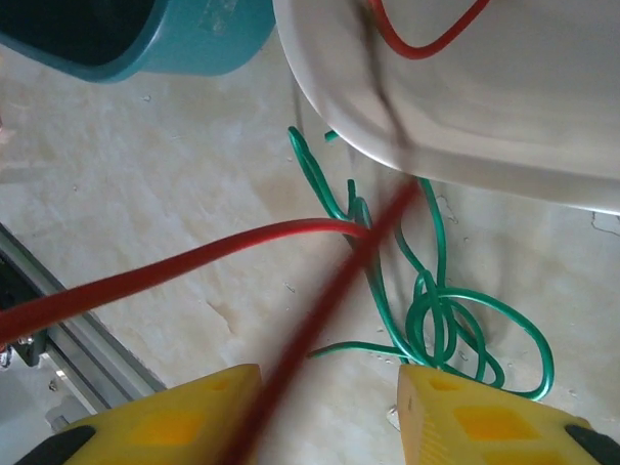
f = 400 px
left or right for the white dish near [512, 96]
For alignment with the white dish near [512, 96], the direction of travel is right.
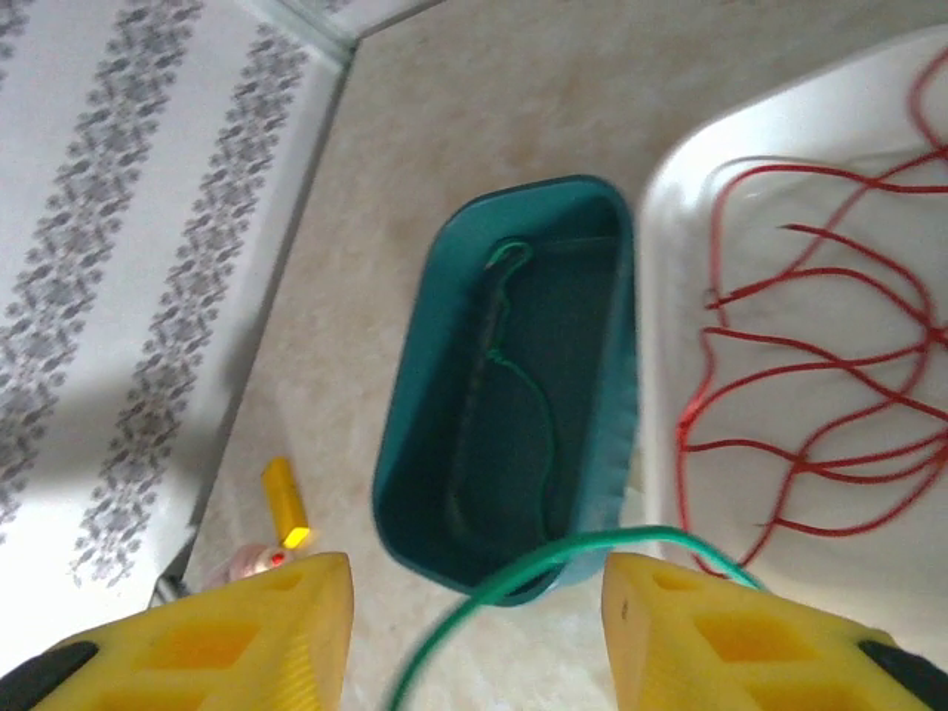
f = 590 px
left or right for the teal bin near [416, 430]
For alignment with the teal bin near [416, 430], the direction of travel is left.
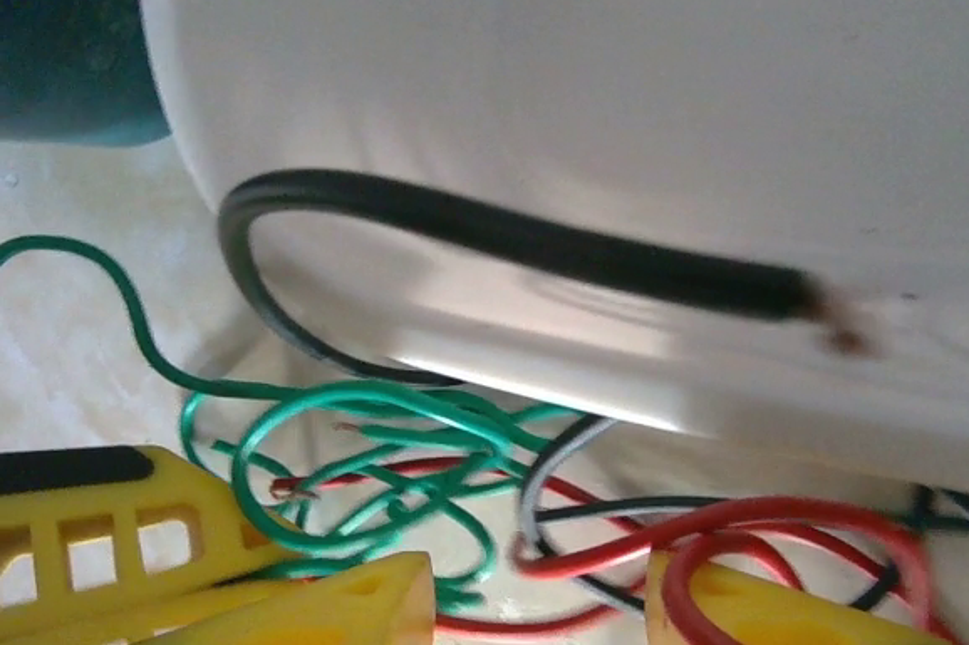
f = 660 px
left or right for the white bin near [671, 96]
For alignment with the white bin near [671, 96], the direction of travel is right.
